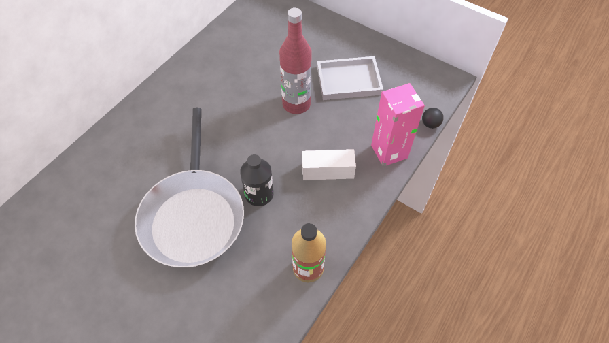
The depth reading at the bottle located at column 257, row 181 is 1.07 m.
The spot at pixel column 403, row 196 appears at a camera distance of 2.07 m.
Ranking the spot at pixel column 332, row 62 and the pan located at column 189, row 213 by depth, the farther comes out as the spot at pixel column 332, row 62.
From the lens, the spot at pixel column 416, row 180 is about 1.93 m away.
